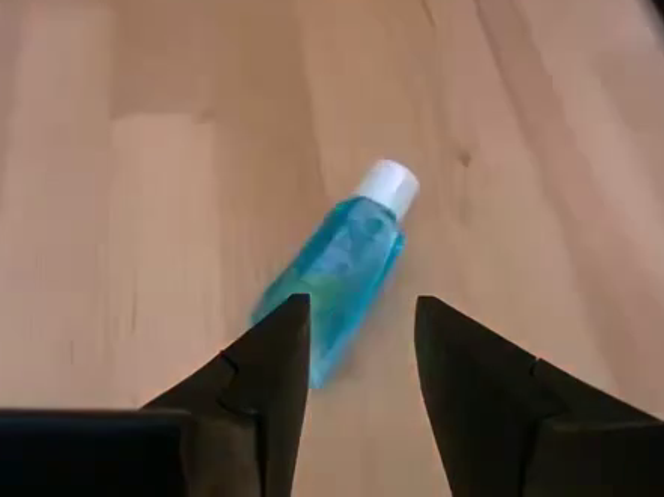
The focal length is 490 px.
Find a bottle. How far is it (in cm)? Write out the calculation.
Location: (342, 262)
Edge pixels: (308, 236), (379, 294)
Size in pixels = sqrt((379 - 308)^2 + (294 - 236)^2) = 92 px
Real size: about 3.6 cm
Distance from the camera = focal length * real size / size in pixels = 490 * 3.6 / 92 = 19.2 cm
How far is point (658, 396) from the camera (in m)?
0.188
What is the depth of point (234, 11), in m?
0.270
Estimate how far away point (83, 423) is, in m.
0.035
